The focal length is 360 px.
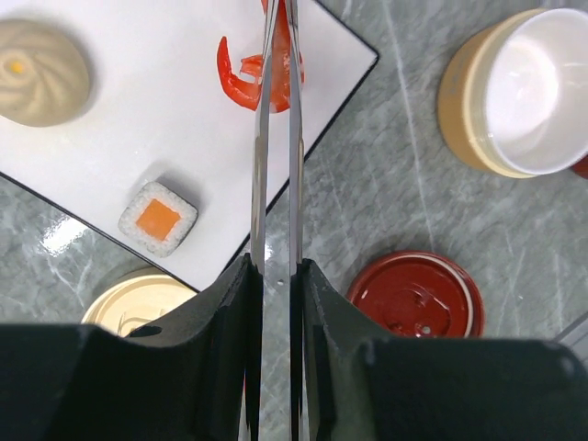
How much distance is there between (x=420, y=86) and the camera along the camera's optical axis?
0.28m

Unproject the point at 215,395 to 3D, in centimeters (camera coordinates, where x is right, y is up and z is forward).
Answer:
(-1.7, -3.8, 7.9)

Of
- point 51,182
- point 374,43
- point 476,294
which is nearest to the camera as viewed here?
point 51,182

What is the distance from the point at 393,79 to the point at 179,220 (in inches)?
7.62

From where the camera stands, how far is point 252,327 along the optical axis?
4.82 inches

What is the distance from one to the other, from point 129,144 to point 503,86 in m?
0.29

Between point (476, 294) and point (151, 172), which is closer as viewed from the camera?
point (151, 172)

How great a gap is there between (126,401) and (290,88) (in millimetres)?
141

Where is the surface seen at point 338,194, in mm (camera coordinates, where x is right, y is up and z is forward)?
(37, 23, 293)

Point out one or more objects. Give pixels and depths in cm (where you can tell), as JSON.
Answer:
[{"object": "beige bun", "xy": [41, 60], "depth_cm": 19.6}, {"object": "sushi roll", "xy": [158, 218], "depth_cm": 23.5}, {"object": "shrimp", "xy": [244, 93]}, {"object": "white plate", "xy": [138, 129], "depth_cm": 24.2}]

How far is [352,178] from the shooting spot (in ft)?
0.96

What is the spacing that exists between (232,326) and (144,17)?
0.22 metres

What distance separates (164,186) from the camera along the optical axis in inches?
9.37

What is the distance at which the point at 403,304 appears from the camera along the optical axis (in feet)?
1.01

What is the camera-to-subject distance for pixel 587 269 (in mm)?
365

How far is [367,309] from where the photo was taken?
0.31 metres

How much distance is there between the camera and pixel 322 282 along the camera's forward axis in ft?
0.37

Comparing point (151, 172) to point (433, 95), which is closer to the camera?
point (151, 172)
